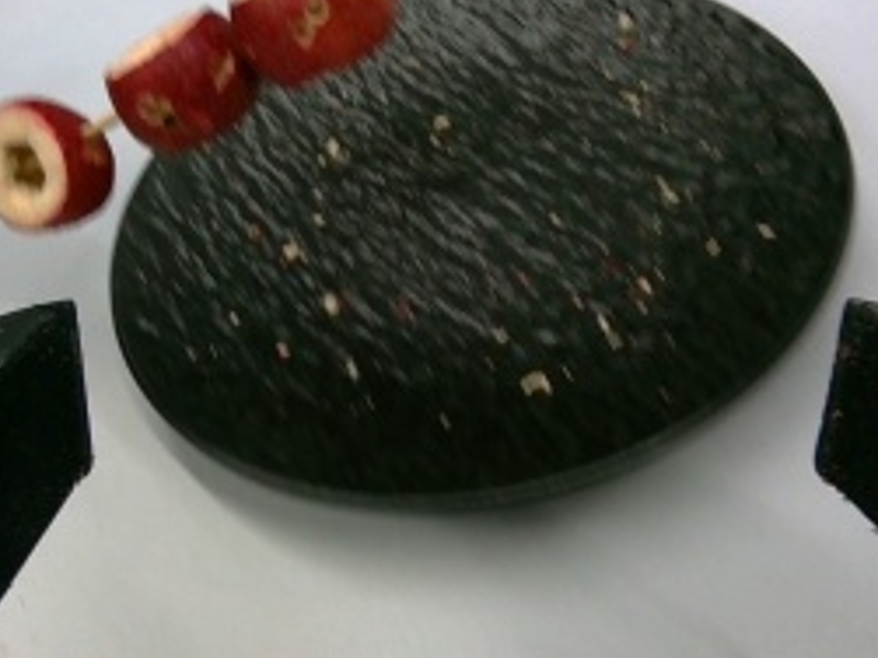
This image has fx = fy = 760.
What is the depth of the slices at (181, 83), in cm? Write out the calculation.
Actual size ≈ 2.2 cm
Edges: (155, 37), (212, 138)
Size in pixels = √((212 − 155)² + (138 − 37)²) = 116 px
Distance = focal length × actual size / size in pixels = 760 × 2.2 / 116 = 14.4 cm
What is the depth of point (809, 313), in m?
0.16
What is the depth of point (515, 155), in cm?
23.6
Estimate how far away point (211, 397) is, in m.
0.19
